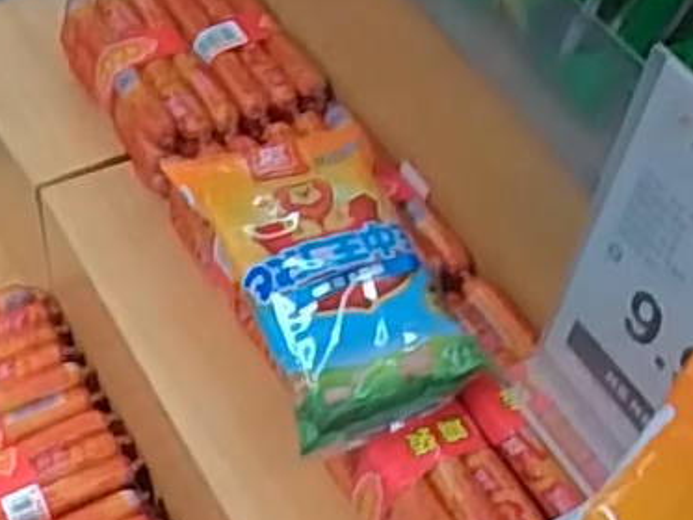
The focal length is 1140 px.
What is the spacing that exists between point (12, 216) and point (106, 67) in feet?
1.06

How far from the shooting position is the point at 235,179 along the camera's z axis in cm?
66.8

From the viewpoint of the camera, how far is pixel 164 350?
722mm

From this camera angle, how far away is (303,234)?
639mm

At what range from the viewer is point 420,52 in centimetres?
107.8

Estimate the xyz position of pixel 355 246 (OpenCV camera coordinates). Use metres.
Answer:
(0.005, -0.008, 0.632)

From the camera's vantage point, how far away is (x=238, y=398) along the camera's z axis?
70.1 centimetres

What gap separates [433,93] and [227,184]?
0.49m

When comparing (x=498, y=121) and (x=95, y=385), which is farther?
(x=498, y=121)

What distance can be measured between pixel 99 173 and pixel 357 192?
0.23m

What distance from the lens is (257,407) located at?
2.281ft

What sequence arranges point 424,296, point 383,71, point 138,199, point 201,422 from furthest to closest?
point 383,71
point 138,199
point 201,422
point 424,296

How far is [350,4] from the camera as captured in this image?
100.6 cm

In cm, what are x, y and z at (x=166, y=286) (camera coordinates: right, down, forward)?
(-11.6, 1.7, 73.4)

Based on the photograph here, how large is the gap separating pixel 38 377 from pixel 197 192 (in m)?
0.24

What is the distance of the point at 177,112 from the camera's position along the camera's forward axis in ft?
2.47

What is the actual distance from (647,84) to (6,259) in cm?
70.8

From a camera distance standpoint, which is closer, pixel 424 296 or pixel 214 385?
pixel 424 296

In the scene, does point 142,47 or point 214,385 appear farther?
point 142,47

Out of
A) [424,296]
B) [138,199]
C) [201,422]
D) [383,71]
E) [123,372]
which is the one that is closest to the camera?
[424,296]

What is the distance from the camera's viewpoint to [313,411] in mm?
569

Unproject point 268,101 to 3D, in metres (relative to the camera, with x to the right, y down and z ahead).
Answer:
(-0.053, -0.107, 0.775)

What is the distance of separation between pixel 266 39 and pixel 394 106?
0.33m
